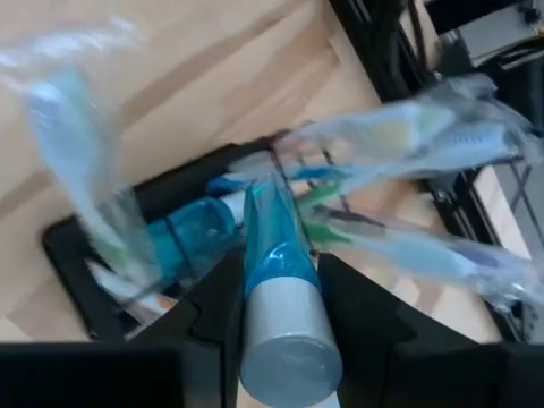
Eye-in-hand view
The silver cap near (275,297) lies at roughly 8.7cm from the camera.
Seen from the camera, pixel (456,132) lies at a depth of 17.7cm.
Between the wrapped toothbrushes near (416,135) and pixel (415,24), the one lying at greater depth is pixel (415,24).
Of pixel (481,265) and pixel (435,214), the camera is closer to pixel (481,265).
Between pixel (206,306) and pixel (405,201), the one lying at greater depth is pixel (405,201).
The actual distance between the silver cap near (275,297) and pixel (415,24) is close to 51.4cm.
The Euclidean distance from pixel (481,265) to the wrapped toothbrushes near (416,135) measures 5.5cm.
